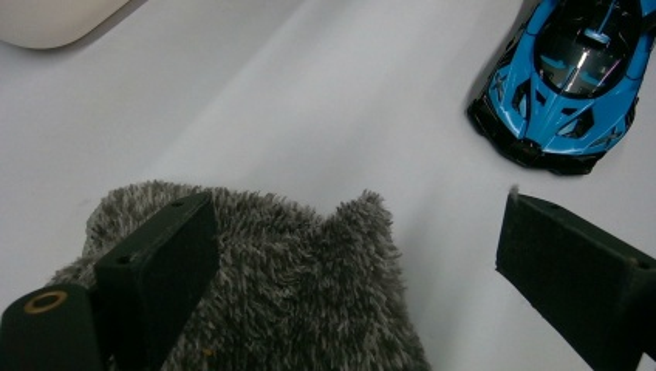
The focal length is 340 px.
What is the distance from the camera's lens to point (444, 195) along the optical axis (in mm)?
166

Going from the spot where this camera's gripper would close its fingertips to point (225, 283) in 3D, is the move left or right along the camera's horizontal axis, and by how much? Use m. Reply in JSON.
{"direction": "left", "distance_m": 0.044}

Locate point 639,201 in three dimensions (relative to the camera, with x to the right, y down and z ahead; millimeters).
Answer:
(156, 8, 167)

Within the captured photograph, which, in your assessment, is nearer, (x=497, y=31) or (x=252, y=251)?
(x=252, y=251)

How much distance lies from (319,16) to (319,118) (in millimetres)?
79

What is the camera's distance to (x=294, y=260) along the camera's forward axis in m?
0.126

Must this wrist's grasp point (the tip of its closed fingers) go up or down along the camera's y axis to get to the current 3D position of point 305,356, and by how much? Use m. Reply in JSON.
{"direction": "down", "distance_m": 0.046}

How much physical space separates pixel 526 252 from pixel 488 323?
0.289 ft

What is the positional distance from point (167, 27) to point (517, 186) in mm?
222

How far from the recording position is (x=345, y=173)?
16.9 centimetres

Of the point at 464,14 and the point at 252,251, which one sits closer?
the point at 252,251

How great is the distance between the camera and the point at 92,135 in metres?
0.175

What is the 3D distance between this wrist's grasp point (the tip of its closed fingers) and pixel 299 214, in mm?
34

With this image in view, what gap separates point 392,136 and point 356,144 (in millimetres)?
20

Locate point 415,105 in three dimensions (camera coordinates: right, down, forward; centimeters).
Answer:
(4.9, -4.5, 18.7)

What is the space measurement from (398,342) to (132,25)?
230 millimetres

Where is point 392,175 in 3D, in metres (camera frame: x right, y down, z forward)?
(0.032, -0.005, 0.169)

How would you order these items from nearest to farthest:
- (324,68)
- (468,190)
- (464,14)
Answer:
1. (468,190)
2. (324,68)
3. (464,14)

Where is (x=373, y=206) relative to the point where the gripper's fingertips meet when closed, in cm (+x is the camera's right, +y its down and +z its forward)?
(0.6, 0.0, 0.1)

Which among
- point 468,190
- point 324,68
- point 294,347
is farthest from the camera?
point 324,68

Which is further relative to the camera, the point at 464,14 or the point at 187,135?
the point at 464,14

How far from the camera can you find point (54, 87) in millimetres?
186

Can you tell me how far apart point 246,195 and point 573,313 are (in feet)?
0.355

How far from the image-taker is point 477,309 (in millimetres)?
145

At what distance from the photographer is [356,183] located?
0.549ft

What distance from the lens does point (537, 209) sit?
0.068 m

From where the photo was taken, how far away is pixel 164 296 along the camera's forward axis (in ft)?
0.226
